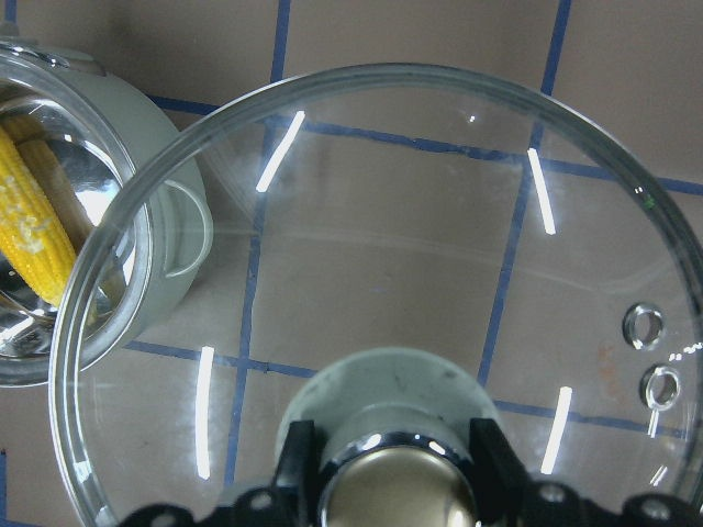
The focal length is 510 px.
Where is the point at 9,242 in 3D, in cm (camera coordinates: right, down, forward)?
(-26.6, -1.7, 39.4)

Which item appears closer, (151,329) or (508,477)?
(508,477)

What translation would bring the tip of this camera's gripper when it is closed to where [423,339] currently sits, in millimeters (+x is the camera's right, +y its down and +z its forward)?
(56, 16, 336)

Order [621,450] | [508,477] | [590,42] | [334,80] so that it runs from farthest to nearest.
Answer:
[621,450]
[590,42]
[334,80]
[508,477]

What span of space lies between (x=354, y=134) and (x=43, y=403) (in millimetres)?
420

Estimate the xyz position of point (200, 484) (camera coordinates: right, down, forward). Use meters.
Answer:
(-0.161, 0.232, 0.534)

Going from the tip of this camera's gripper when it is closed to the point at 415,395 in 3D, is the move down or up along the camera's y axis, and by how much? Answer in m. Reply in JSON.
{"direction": "up", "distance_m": 0.020}

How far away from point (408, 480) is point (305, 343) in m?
0.382

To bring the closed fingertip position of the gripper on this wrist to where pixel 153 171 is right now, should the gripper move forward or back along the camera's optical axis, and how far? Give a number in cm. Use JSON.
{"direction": "forward", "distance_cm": 1.9}

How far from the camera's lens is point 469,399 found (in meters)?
0.150

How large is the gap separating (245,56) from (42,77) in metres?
0.169

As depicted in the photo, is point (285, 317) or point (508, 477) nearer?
point (508, 477)

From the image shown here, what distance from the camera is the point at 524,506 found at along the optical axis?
10.7 centimetres

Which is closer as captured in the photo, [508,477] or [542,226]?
[508,477]

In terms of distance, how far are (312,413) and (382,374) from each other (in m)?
0.023

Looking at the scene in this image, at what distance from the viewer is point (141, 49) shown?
449mm

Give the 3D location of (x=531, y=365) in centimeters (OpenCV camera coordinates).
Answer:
(17.2, 9.8, 49.5)

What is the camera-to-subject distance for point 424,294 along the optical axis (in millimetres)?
486

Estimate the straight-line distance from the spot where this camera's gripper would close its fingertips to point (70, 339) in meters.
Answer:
0.121

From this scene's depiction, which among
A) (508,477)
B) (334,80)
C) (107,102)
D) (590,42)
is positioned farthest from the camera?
(590,42)

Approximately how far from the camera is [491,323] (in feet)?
1.611

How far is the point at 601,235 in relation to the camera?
453 mm

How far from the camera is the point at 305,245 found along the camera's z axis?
47.7 centimetres

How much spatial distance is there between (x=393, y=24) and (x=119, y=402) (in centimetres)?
45.0

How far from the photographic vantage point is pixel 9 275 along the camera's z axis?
0.448 m

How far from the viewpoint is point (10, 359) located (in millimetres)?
387

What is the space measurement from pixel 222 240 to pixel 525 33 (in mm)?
323
